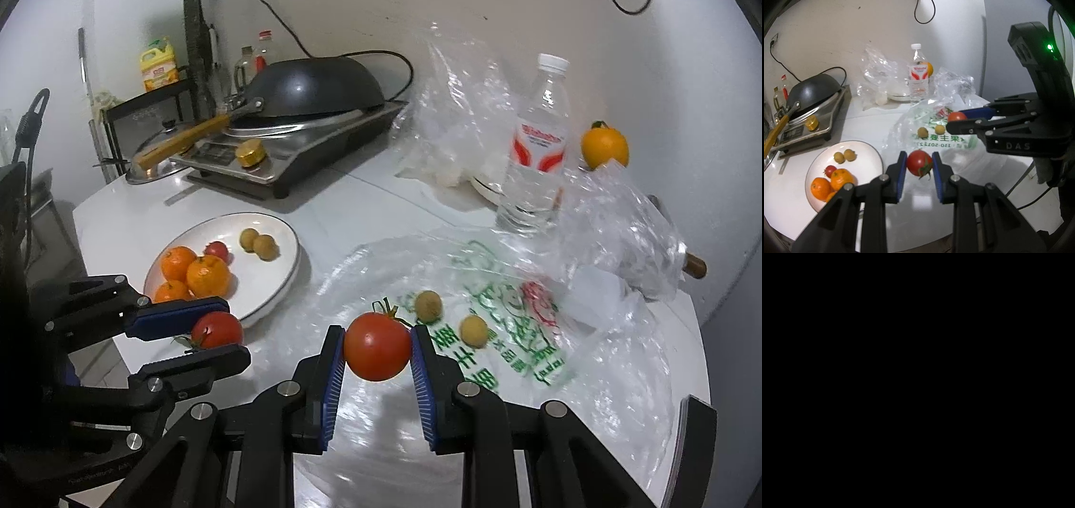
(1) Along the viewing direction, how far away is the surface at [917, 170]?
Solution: It's 10.3 cm away.
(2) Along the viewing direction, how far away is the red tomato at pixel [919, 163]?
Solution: It's 10.5 cm away.
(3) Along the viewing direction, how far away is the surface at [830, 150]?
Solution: It's 21.5 cm away.
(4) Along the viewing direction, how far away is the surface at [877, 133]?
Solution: It's 31.4 cm away.
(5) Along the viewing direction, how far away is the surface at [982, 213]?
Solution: It's 5.3 cm away.
